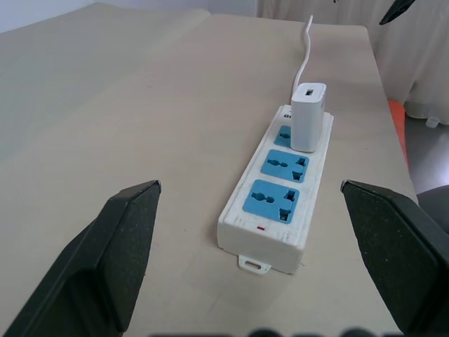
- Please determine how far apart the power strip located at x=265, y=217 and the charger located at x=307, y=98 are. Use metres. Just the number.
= 0.096
